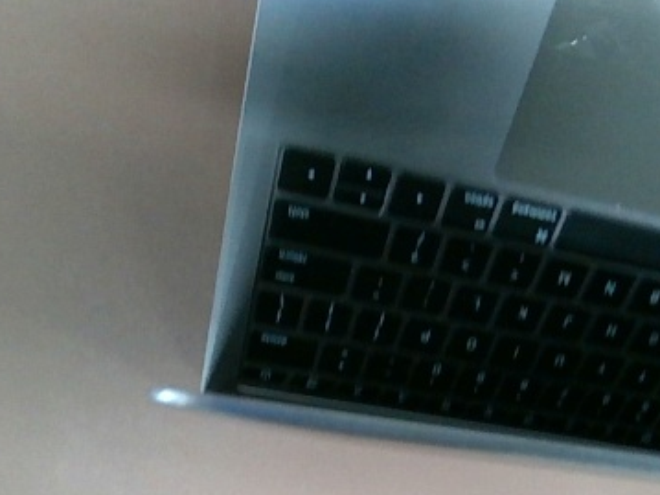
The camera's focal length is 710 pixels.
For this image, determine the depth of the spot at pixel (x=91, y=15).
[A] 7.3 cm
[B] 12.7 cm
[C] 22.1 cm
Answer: C
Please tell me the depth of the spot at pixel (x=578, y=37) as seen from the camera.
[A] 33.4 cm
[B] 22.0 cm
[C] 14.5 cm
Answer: B
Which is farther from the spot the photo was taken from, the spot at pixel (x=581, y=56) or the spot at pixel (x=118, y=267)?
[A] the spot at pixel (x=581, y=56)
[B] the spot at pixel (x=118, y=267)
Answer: B
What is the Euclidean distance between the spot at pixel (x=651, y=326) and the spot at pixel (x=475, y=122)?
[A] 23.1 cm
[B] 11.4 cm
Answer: B
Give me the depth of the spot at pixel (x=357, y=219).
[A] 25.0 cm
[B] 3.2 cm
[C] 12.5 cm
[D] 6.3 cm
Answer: A
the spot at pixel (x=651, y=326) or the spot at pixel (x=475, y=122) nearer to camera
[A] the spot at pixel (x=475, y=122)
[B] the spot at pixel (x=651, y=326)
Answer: A
